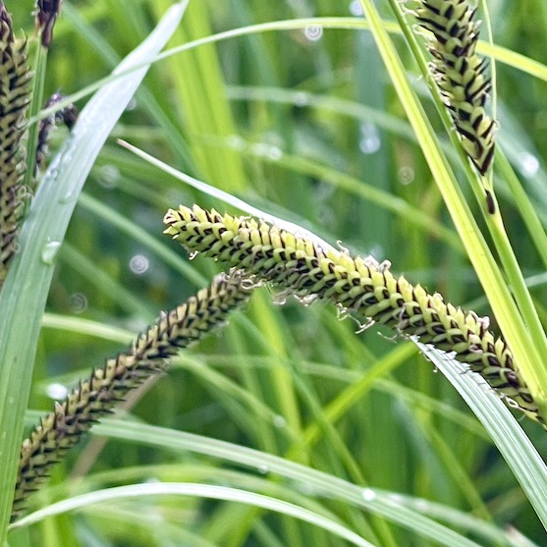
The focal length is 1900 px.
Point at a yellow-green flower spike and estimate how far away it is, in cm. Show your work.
Location: (353, 291)
Edges: (169, 211), (534, 404)
Apparent size = √((534 - 169)² + (404 - 211)²) = 413 px
Physical size ≈ 3.5 cm
Depth = focal length × physical size / apparent size = 1900 × 3.5 / 413 = 16.1 cm
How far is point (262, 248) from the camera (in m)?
0.158
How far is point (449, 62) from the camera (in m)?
0.161
